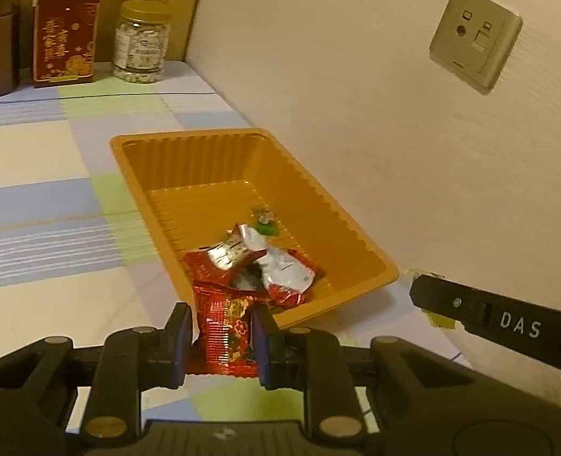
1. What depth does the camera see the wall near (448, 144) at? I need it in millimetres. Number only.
401
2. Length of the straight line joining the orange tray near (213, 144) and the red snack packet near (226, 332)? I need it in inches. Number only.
14.3
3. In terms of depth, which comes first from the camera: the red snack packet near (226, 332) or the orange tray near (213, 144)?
red snack packet
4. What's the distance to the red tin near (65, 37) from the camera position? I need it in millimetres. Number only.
520
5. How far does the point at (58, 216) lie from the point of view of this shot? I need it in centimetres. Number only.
38.0
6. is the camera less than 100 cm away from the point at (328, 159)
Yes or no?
Yes.
